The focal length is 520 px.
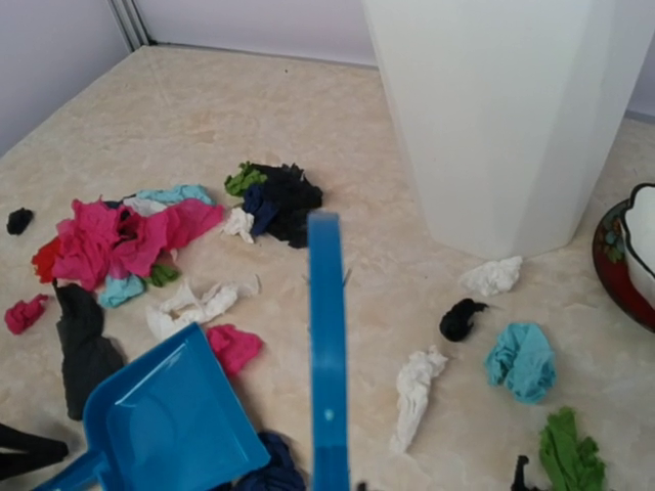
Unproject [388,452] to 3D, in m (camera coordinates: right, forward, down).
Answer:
(0.044, 0.334, 0.138)

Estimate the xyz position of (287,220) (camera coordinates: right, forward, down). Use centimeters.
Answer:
(-3.3, 48.2, -2.3)

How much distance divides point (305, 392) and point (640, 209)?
0.29 metres

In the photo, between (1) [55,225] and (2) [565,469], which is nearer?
(2) [565,469]

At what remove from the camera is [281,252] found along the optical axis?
0.47 m

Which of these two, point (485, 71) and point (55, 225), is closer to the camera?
point (485, 71)

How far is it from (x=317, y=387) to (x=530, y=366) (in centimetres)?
27.4

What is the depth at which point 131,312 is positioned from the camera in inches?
18.06

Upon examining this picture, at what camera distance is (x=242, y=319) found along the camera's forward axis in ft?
1.42

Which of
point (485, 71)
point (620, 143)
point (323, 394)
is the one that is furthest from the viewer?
point (620, 143)

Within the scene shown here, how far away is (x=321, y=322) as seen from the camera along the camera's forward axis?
0.353ft

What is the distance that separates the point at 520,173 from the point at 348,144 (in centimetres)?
26.0

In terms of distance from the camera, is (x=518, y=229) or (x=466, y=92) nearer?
(x=466, y=92)

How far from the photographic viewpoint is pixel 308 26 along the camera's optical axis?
70.4 cm

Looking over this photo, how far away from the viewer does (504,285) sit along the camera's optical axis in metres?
0.39

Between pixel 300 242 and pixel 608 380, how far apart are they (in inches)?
10.88

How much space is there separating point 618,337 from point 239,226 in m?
0.34

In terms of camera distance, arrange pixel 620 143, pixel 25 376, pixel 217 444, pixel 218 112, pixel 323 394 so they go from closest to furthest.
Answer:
pixel 323 394, pixel 217 444, pixel 25 376, pixel 620 143, pixel 218 112

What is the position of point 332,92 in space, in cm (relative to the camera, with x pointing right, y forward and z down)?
(1.2, 64.2, -19.3)

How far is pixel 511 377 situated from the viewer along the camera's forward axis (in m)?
0.34

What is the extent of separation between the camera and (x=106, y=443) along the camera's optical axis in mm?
363

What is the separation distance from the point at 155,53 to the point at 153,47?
0.112ft

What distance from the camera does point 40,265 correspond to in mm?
518
